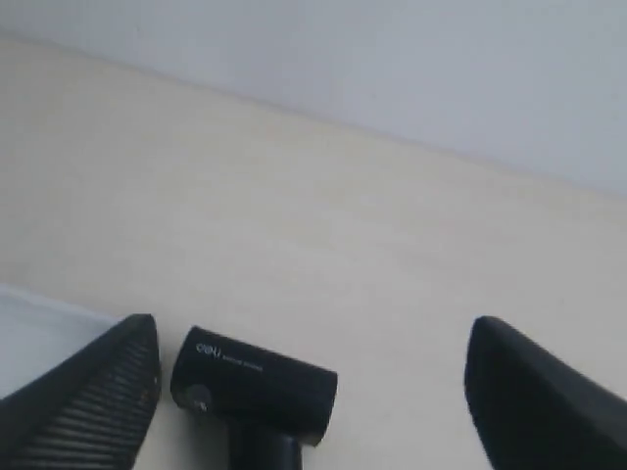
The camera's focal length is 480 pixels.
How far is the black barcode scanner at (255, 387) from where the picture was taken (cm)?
26.9
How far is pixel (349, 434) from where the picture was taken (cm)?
31.8
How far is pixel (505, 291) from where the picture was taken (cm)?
39.8
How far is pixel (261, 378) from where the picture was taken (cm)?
27.2
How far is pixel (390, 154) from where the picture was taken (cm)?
48.6
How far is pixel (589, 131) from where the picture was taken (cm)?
43.1
